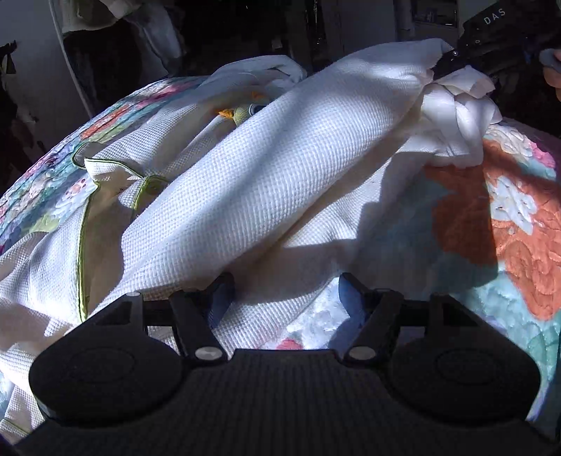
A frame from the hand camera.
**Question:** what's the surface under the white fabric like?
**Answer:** it's a colorful, floral-patterned cover that looks like a quilt on a bed.

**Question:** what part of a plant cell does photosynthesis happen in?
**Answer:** the chloroplasts

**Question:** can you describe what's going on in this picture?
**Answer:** a white textured cloth with green edging is bunched up on a colorful floral cover, and a black gripper at the upper right is holding part of it. another black gripper is in the foreground, and the background is dark with some things hanging up.

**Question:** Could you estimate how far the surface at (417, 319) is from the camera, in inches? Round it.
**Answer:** 3

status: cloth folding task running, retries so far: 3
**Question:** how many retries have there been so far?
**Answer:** 3 retries

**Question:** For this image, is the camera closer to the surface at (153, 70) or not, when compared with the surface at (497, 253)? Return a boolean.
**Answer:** False

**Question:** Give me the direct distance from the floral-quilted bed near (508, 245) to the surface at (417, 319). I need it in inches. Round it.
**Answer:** 5

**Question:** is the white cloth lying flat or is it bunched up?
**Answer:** bunched up and partly lifted

